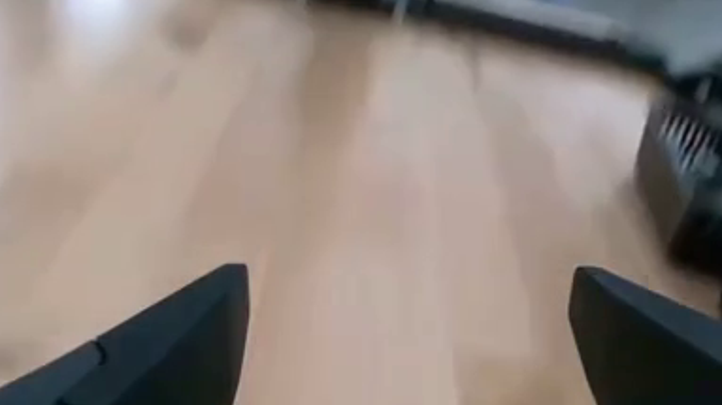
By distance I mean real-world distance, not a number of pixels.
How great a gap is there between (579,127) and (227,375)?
19.85 inches

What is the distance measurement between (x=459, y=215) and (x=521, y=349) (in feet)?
0.349

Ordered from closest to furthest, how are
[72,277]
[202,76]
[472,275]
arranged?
[72,277] < [472,275] < [202,76]

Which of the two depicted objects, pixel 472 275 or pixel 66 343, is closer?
pixel 66 343

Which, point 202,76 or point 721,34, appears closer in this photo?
point 202,76

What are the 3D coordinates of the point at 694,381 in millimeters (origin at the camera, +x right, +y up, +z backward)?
(40, -22, -74)

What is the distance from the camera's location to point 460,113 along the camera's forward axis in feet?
1.659

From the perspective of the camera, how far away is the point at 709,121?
472mm

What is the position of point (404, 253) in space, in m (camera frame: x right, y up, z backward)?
(0.024, -0.028, -0.335)

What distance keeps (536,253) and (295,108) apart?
0.199m

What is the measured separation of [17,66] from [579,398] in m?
0.397

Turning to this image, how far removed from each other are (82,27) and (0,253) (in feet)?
0.894

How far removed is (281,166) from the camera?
1.236 ft

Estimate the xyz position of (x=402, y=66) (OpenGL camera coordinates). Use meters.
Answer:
(0.038, 0.125, -0.560)

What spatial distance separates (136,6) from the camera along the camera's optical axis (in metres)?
0.537

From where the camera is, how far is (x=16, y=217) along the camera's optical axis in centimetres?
28.9

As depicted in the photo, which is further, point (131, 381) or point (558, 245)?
point (558, 245)

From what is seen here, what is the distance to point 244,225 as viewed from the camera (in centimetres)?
32.4

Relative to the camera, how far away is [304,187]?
365mm

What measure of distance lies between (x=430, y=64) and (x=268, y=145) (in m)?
0.244

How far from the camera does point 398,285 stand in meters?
0.312

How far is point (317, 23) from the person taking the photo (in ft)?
1.985

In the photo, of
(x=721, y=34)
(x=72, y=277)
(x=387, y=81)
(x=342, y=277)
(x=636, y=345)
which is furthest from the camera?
(x=721, y=34)
